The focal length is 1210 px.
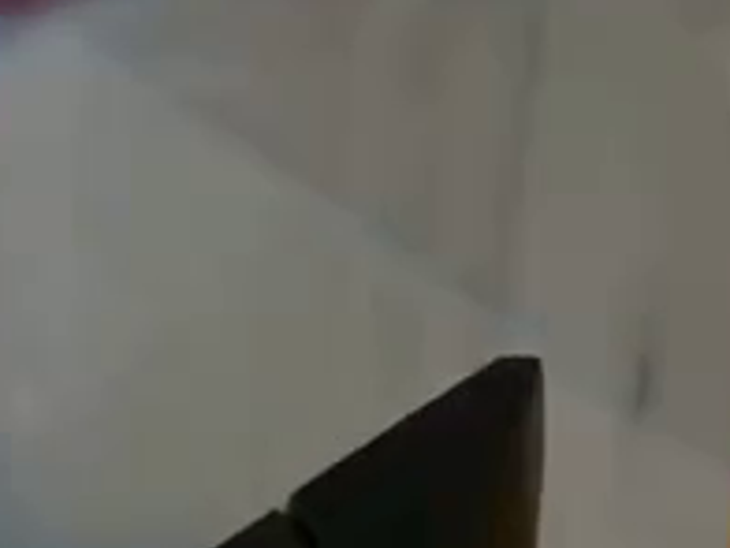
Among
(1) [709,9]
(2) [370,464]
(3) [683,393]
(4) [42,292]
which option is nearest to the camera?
(2) [370,464]

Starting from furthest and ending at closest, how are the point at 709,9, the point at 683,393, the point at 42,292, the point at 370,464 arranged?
the point at 42,292 > the point at 683,393 > the point at 709,9 > the point at 370,464

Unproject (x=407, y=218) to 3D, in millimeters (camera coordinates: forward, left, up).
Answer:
(172, -6, 8)

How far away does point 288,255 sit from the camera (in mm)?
183

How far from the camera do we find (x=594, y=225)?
0.529ft

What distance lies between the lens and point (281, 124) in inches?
6.80

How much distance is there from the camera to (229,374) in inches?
7.74

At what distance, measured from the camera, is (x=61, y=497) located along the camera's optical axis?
22.4 cm

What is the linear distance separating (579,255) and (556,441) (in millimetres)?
32

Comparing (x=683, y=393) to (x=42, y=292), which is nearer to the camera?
(x=683, y=393)

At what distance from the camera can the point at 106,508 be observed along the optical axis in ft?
0.727

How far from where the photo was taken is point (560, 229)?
0.537ft

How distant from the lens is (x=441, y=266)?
0.173 meters

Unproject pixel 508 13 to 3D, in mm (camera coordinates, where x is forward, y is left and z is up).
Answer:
(152, -18, 33)

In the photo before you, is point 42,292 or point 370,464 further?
point 42,292

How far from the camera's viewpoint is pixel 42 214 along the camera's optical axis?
0.195 m

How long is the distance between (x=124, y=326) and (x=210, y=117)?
41 mm

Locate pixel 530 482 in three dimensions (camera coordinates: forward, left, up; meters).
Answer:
(0.097, -0.013, -0.017)

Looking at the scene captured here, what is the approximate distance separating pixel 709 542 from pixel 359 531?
0.395ft

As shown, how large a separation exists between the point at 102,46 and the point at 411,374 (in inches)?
2.47

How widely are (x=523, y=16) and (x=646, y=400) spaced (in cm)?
5.9
